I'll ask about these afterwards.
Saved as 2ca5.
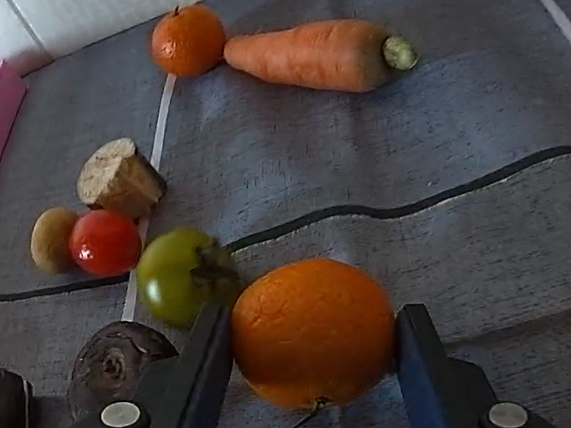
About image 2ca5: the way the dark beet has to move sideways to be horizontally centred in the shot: right.
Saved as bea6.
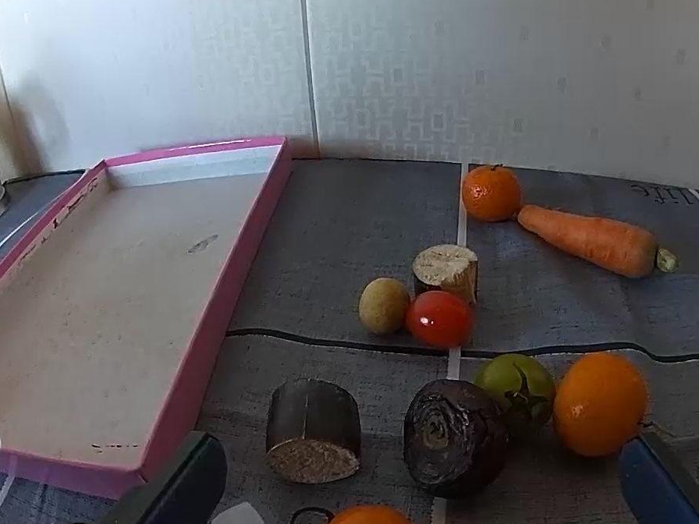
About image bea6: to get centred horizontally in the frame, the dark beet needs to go left.
